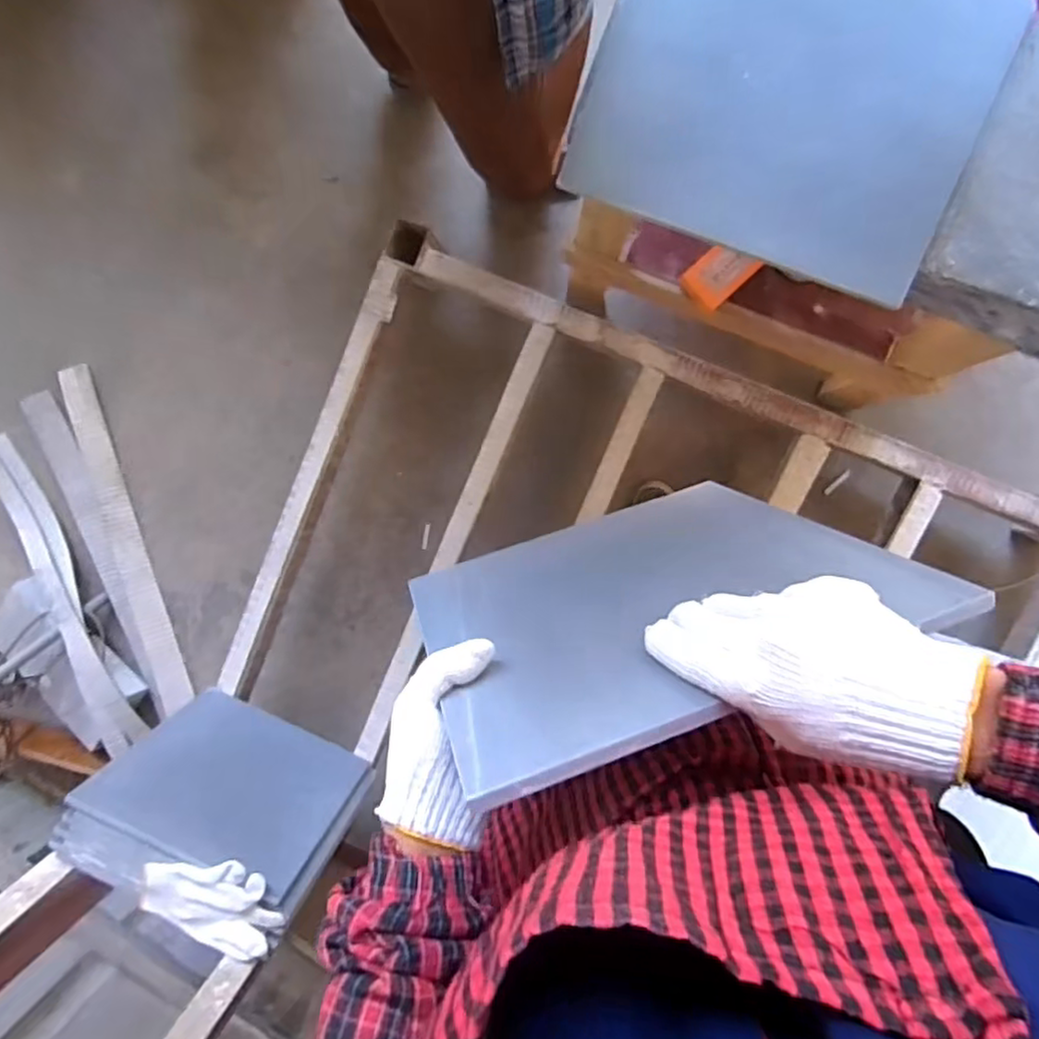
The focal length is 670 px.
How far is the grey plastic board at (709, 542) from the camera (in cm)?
47.2
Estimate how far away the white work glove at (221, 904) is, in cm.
82.6
